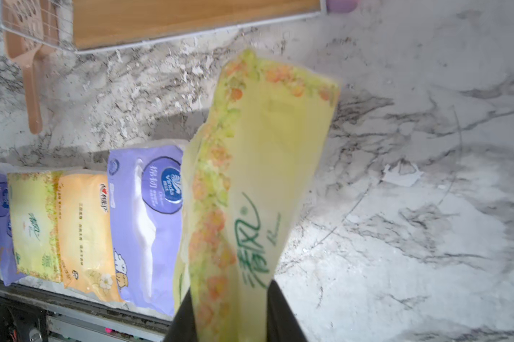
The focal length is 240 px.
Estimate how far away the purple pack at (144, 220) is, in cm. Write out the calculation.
True span ≈ 13.3 cm
Opposite edges: (143, 306), (145, 148)
Span in pixels = √((145 - 143)² + (306 - 148)²) = 158 px
Depth = focal length × true span / span in pixels = 240 × 13.3 / 158 = 20.2 cm
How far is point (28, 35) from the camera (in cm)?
33.2
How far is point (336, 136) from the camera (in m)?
0.202
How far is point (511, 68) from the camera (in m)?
0.159
